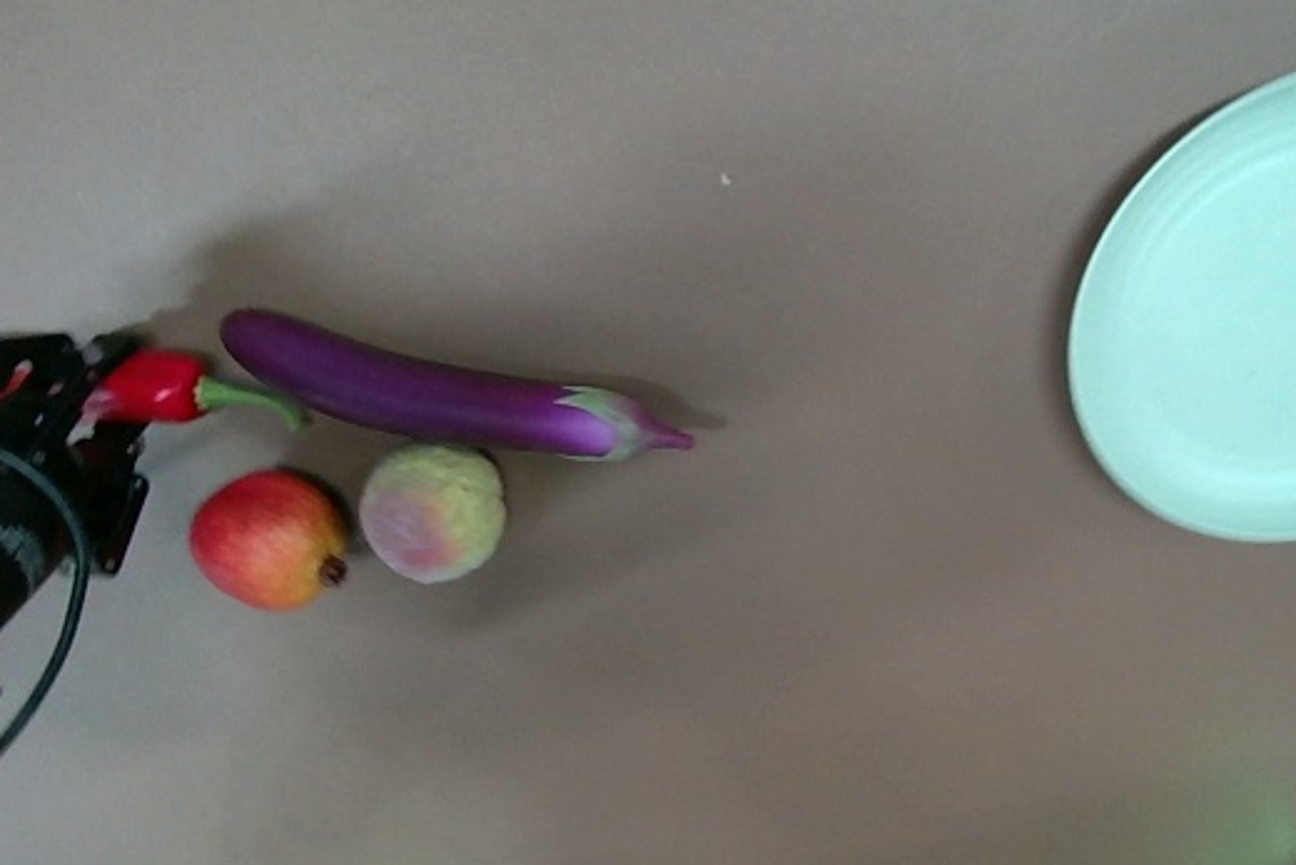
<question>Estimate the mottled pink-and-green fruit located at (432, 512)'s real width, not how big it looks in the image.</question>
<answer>~7.4 centimeters.</answer>
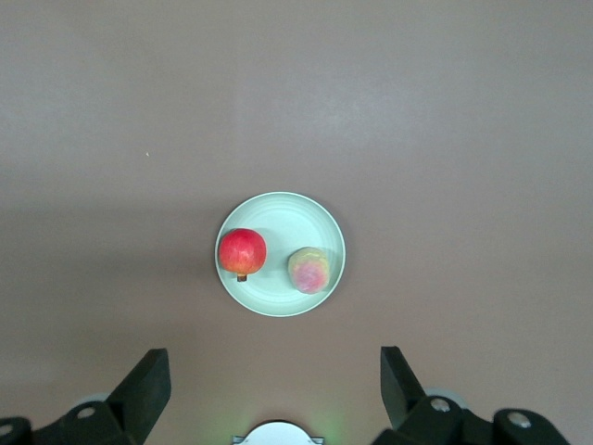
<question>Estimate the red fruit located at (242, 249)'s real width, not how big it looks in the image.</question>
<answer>~7.8 centimeters.</answer>
